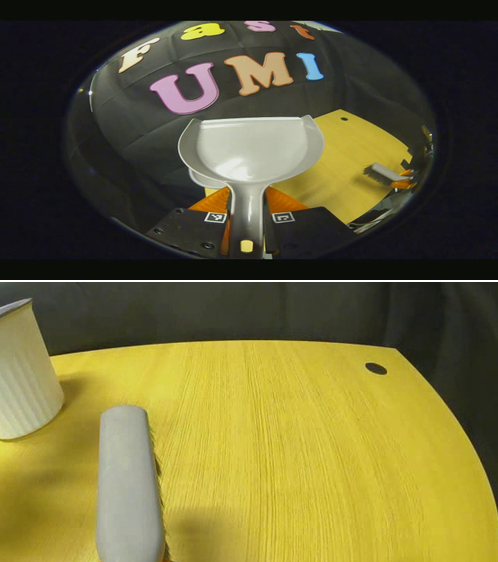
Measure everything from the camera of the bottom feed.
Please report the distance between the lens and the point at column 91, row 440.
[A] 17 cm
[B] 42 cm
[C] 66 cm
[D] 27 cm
[B]
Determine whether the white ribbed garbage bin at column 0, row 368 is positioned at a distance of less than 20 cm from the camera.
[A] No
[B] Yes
[A]
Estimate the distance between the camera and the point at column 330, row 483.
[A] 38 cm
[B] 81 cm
[A]
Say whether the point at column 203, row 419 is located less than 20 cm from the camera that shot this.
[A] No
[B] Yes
[A]
